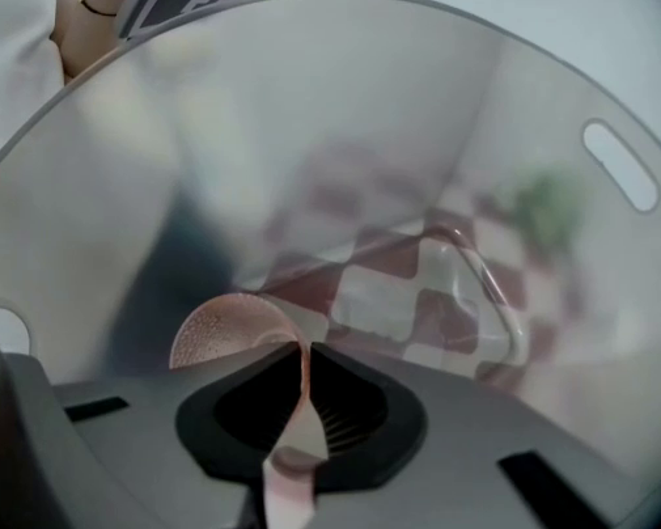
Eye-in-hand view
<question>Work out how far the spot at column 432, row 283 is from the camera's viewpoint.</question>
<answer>Approx. 23.7 centimetres</answer>
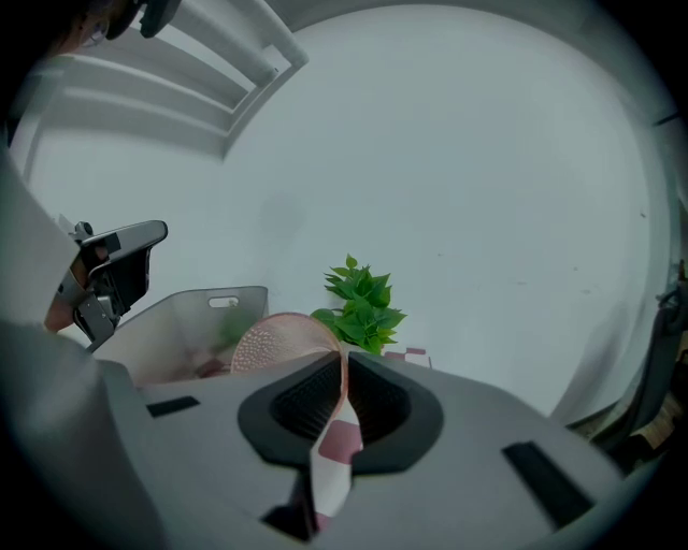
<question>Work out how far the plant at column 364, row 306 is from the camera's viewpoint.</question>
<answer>Approx. 39.5 centimetres</answer>
